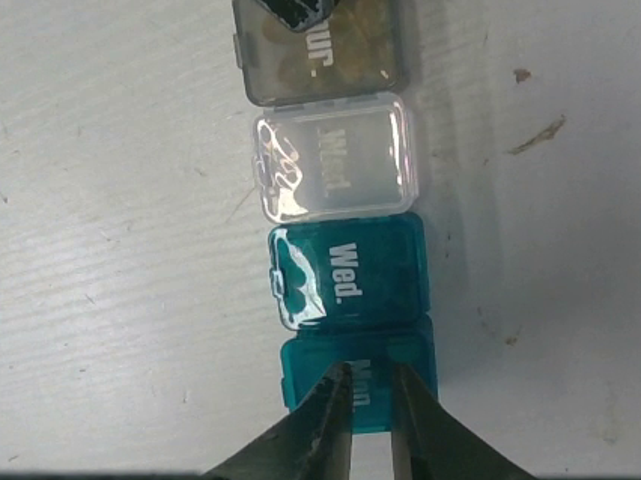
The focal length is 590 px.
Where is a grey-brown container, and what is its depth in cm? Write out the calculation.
Position in the image: (345, 68)
Edge pixels: (233, 46), (399, 22)
Size in pixels = sqrt((399 - 233)^2 + (46 - 22)^2) = 168 px
Physical size ≈ 4.0 cm
Depth = focal length * physical size / size in pixels = 590 * 4.0 / 168 = 14.0 cm
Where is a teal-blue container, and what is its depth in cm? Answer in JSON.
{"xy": [345, 279], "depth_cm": 14.9}
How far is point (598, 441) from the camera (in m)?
0.174
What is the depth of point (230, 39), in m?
0.160
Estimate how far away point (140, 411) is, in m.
0.200
